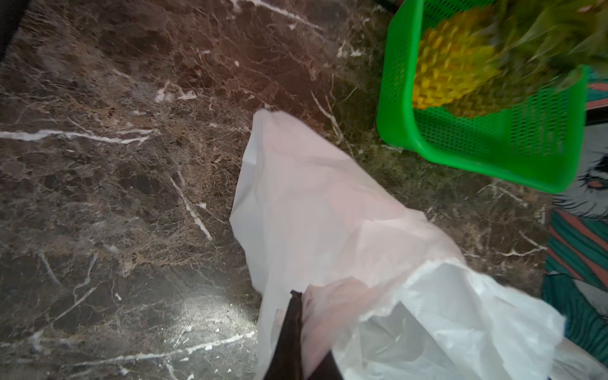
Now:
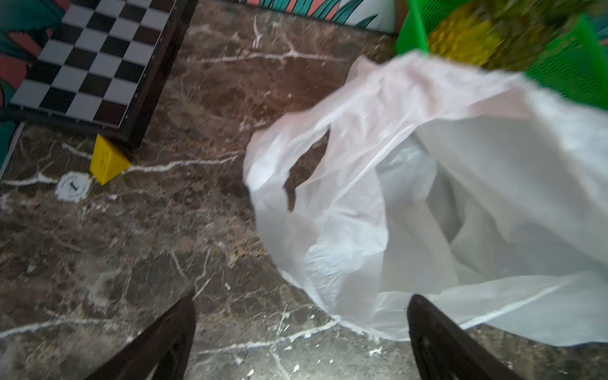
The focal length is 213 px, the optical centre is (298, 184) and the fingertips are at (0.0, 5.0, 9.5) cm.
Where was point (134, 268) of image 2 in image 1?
out of view
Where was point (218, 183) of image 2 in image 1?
[117, 171]
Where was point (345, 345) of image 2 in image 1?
[247, 357]
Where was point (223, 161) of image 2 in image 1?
[126, 142]
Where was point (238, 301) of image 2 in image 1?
[130, 313]
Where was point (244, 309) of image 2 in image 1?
[137, 322]
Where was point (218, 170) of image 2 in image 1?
[117, 153]
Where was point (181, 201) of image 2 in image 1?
[57, 188]
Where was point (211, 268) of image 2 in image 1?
[98, 275]
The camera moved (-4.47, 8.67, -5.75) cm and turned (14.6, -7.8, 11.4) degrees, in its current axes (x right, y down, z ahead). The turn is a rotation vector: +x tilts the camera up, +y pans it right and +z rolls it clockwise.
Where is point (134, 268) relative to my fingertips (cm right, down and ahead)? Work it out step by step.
Match in image 1: out of view, so can't triangulate
Estimated depth ≈ 26.5 cm
Right of the camera ≈ -20.4 cm
Down from the camera ≈ 9.8 cm
Offset = (right, down, depth) − fingertips = (-20.4, 9.8, 26.5) − (0.0, 5.0, 9.5) = (-20.4, 4.8, 17.0) cm
Between the fingers? no
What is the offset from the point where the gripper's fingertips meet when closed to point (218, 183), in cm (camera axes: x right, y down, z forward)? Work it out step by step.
Match in image 1: (117, 171)
Lens distortion: small
Corrected for the turn = (117, 171) rotated by (-14.6, 7.8, -11.4) degrees = (163, 256)
Parallax in y = 256 − 183 = 73 px
Pixels from centre = 256 − 184 = 72 px
Depth = (focal length × move down − pixels from centre × move ahead) / parallax = (213 × 8.67 − 72 × (-5.75)) / 73 = (1846.71 − (-414)) / 73 = 2260.71 / 73 = 31.0 cm
Right of the camera = (x − centre x) × depth / focal length = (218 − 298) × 31.0 / 213 = -11.6 cm
Down from the camera = (y − centre y) × depth / focal length = (183 − 184) × 31.0 / 213 = -0.1 cm
Offset = (right, down, depth) − fingertips = (-11.6, -0.1, 31.0) − (0.0, 5.0, 9.5) = (-11.6, -5.1, 21.5) cm
Between the fingers? no
